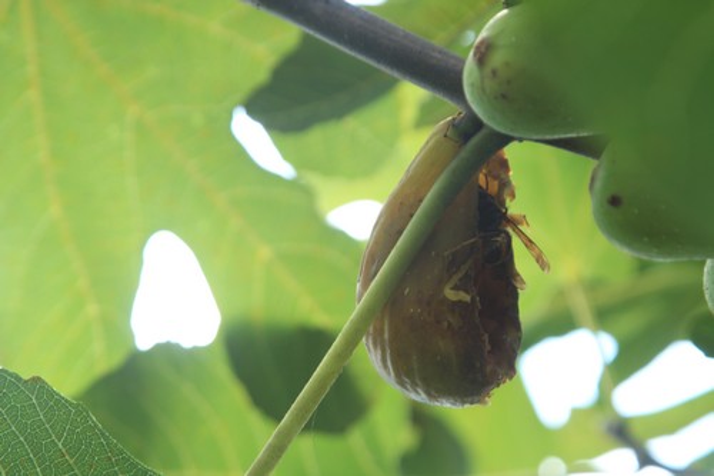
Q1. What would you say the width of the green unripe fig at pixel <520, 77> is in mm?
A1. The real-world width of the green unripe fig at pixel <520, 77> is close to 29 millimetres.

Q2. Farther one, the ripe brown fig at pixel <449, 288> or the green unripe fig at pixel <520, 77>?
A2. In terms of distance to the camera, between the ripe brown fig at pixel <449, 288> and the green unripe fig at pixel <520, 77> the larger belongs to the ripe brown fig.

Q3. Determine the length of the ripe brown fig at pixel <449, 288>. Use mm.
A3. The overall length of the ripe brown fig at pixel <449, 288> works out to 73 millimetres.

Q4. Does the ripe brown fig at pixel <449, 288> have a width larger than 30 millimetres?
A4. yes

